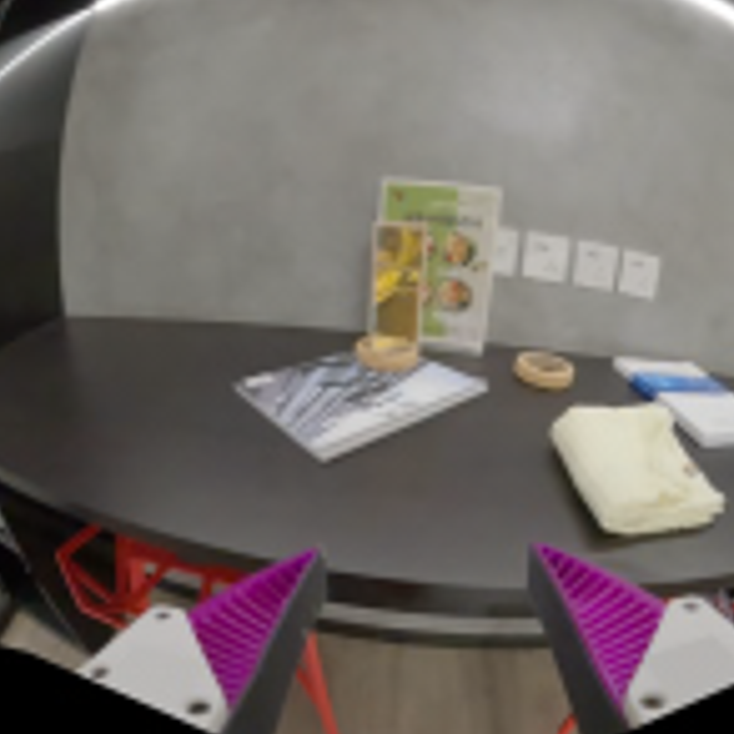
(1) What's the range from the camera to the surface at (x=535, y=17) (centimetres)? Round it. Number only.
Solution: 61
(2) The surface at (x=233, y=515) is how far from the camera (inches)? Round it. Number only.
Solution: 15
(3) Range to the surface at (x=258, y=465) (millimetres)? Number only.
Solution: 463
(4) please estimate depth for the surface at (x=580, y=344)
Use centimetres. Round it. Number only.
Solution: 82
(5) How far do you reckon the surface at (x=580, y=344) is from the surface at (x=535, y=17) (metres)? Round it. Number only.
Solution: 0.70
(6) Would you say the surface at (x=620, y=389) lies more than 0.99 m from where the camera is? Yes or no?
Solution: no
